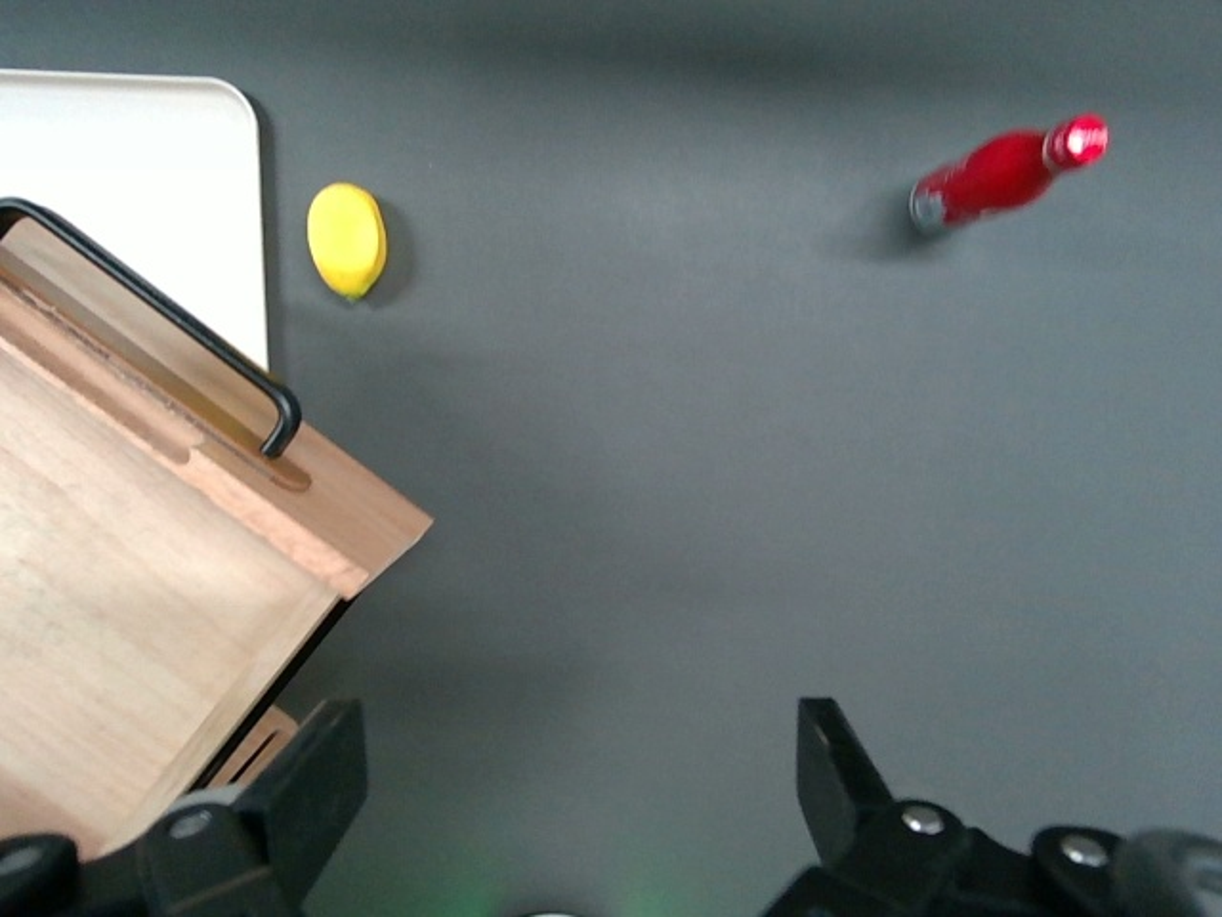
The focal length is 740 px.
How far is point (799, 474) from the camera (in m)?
0.638
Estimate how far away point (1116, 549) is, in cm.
66.6
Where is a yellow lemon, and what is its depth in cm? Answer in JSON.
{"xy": [346, 230], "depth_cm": 55.1}
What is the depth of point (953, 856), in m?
0.088
